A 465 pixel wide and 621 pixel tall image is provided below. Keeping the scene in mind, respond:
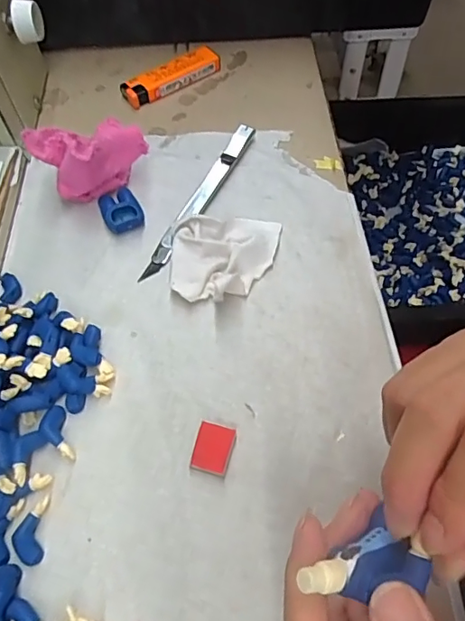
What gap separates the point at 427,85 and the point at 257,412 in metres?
1.557

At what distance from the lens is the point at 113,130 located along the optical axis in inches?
12.57

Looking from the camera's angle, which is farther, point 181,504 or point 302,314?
point 302,314

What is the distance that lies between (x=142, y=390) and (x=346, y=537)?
0.132 metres

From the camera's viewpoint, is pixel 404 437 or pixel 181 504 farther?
pixel 181 504

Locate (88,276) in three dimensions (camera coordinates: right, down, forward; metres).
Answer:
(-0.087, -0.020, 0.308)

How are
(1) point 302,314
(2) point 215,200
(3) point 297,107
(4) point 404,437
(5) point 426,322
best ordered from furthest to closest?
1. (5) point 426,322
2. (3) point 297,107
3. (2) point 215,200
4. (1) point 302,314
5. (4) point 404,437

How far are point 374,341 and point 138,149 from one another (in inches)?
7.47

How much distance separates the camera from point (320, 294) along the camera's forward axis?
0.971 feet

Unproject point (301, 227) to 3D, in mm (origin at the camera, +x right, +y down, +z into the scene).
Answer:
(43, -53, 321)

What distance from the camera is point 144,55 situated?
1.383 feet

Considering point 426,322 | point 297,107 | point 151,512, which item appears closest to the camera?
point 151,512

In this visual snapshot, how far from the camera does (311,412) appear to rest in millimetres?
259

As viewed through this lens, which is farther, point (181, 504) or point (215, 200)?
point (215, 200)

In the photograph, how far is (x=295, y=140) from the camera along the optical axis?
360 millimetres

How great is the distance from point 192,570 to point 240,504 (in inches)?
1.36

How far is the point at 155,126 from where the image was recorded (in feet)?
1.238

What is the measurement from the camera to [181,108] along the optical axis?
38.6 cm

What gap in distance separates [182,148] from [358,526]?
275 millimetres

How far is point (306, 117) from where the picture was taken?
372 mm

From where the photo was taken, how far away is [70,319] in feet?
0.890

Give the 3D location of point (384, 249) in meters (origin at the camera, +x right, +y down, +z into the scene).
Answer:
(0.178, -0.072, 0.595)

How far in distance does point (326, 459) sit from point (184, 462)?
2.70 inches
